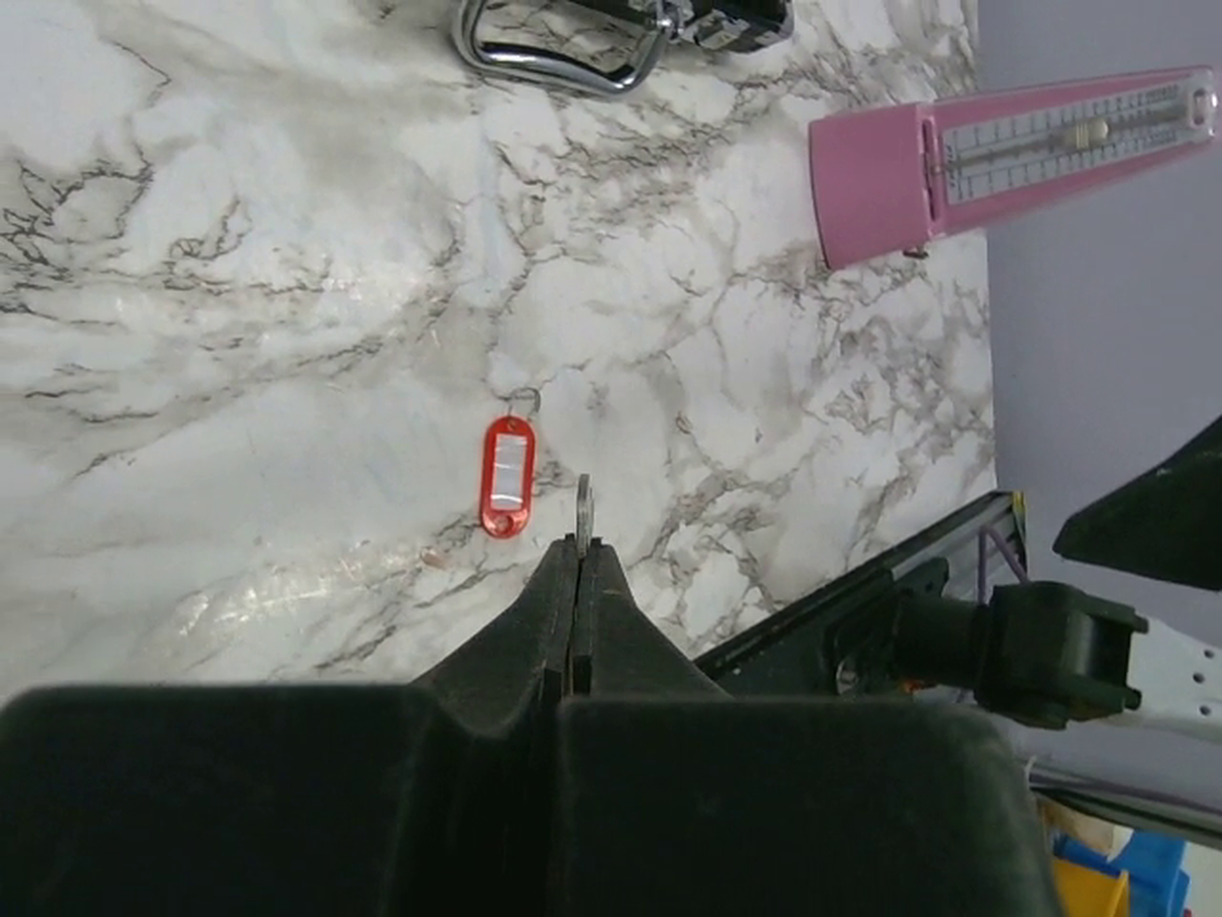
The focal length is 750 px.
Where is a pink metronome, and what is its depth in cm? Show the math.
Position in the image: (905, 176)
Edge pixels: (1005, 93), (1029, 209)
Span in the image = √((1029 − 1005)² + (209 − 93)²) = 118 px
True span ≈ 6.5 cm
Distance from the camera = focal length × true span ÷ span in the image = 750 × 6.5 ÷ 118 = 41.3 cm
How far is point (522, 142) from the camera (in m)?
0.30
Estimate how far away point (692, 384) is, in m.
0.39
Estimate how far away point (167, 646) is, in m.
0.22
